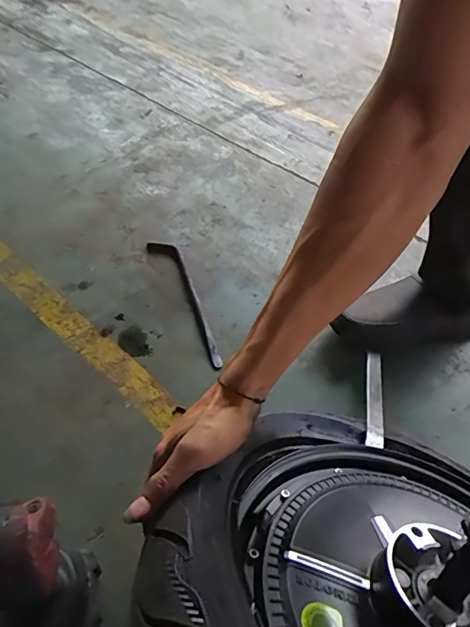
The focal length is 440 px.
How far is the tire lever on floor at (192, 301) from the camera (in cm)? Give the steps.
Edge pixels: (151, 242), (221, 367)
Actual span ≈ 22.9 cm
Apparent span = √((221 − 151)² + (367 − 242)²) = 143 px
Distance from the camera = focal length × actual span / apparent span = 440 × 22.9 / 143 = 70.5 cm
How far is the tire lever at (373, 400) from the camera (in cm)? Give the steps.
Edge pixels: (375, 353), (374, 448)
Actual span ≈ 11.8 cm
Apparent span = √((375 − 374)² + (448 − 353)²) = 95 px
Distance from the camera = focal length × actual span / apparent span = 440 × 11.8 / 95 = 54.7 cm
